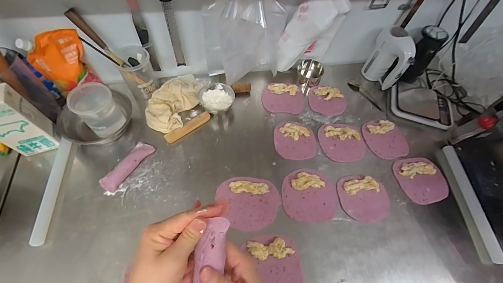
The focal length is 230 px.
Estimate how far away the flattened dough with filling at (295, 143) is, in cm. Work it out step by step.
Edge pixels: (273, 141), (316, 141)
Real size ~ 13.1 cm
Size in the image = 316 - 273 = 43 px
Depth = focal length * real size / size in the image = 230 * 13.1 / 43 = 70.1 cm
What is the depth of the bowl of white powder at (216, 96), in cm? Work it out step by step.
Edge pixels: (198, 98), (234, 98)
Real size ~ 11.7 cm
Size in the image = 234 - 198 = 36 px
Depth = focal length * real size / size in the image = 230 * 11.7 / 36 = 74.8 cm
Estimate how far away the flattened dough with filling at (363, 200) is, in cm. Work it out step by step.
Edge pixels: (338, 198), (389, 198)
Real size ~ 13.7 cm
Size in the image = 389 - 338 = 51 px
Depth = focal length * real size / size in the image = 230 * 13.7 / 51 = 61.8 cm
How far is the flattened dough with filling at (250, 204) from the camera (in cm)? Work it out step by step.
Edge pixels: (214, 199), (280, 199)
Real size ~ 17.1 cm
Size in the image = 280 - 214 = 66 px
Depth = focal length * real size / size in the image = 230 * 17.1 / 66 = 59.6 cm
